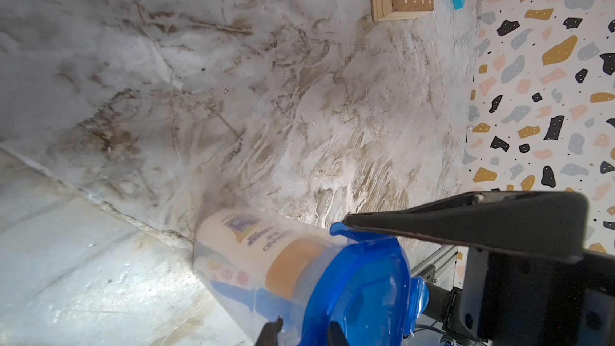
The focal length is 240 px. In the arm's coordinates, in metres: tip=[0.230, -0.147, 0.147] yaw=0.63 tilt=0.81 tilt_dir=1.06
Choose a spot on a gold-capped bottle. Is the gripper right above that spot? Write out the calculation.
Gold-capped bottle: pixel (262, 241)
Going straight down, the gripper lands at: (305, 334)
Gap right in the image ≈ 0.017 m, ignoring height (the point only appears left of the landing spot because of the viewpoint)
Gap up in the image ≈ 0.018 m
Image right, in the arm's axes = (cos(yaw), sin(yaw)) = (cos(0.63), sin(0.63)) = (0.808, 0.589)
Image up, in the arm's axes = (-sin(yaw), cos(yaw)) = (-0.589, 0.808)
Move = gap right × image right + gap up × image up = 0.017 × (0.808, 0.589) + 0.018 × (-0.589, 0.808) = (0.003, 0.025) m
New position = tip + move = (0.230, -0.147) + (0.003, 0.025) = (0.233, -0.122) m
Length of the move = √(0.003² + 0.025²) = 0.025 m
Lined up (within 0.02 m)? 0.025 ≥ 0.02, so no
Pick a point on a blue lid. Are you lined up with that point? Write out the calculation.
Blue lid: pixel (360, 301)
Going straight down, the gripper lands at: (305, 334)
Gap right in the image ≈ 0.033 m
Gap up in the image ≈ 0.001 m
Image right, in the arm's axes = (cos(yaw), sin(yaw)) = (cos(0.63), sin(0.63)) = (0.808, 0.589)
Image up, in the arm's axes = (-sin(yaw), cos(yaw)) = (-0.589, 0.808)
Move = gap right × image right + gap up × image up = 0.033 × (0.808, 0.589) + 0.001 × (-0.589, 0.808) = (0.026, 0.020) m
New position = tip + move = (0.230, -0.147) + (0.026, 0.020) = (0.256, -0.127) m
Length of the move = √(0.026² + 0.020²) = 0.033 m
Lined up (within 0.02 m)? 0.033 ≥ 0.02, so no
